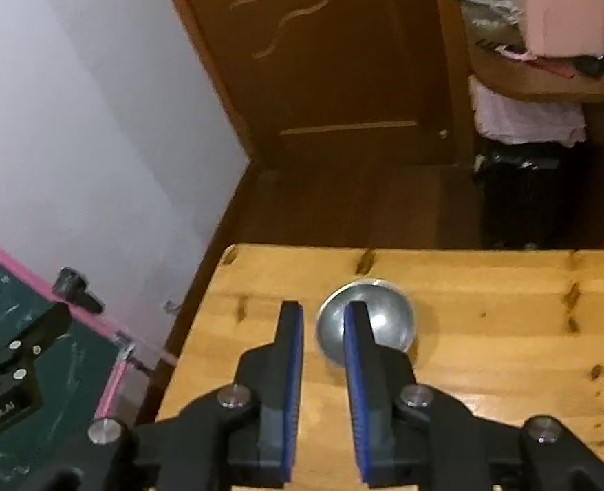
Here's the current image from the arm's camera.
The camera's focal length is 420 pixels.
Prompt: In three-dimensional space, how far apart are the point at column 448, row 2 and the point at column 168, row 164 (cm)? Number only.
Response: 101.6

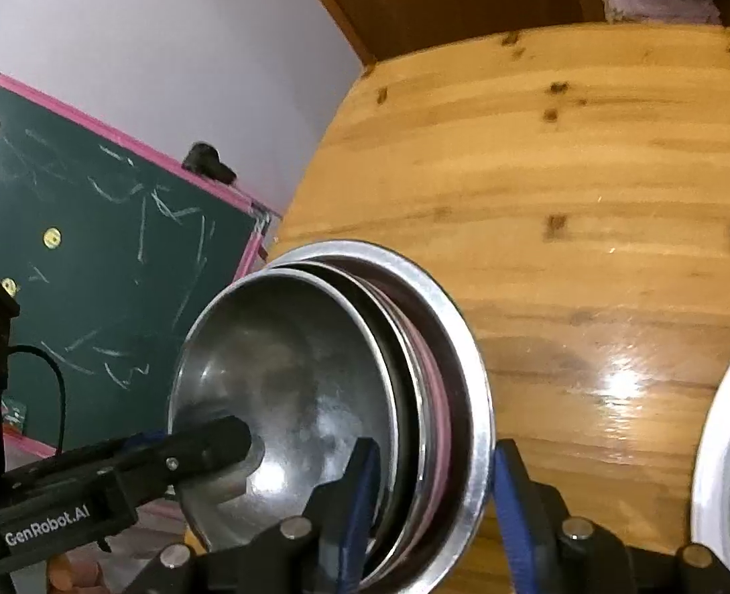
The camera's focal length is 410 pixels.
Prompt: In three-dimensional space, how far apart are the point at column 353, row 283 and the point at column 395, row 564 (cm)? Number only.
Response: 8.8

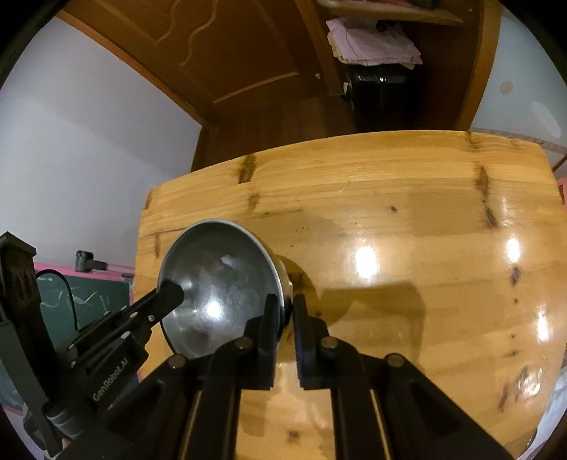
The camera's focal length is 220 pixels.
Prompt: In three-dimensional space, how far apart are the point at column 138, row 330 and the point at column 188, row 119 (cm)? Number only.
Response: 141.8

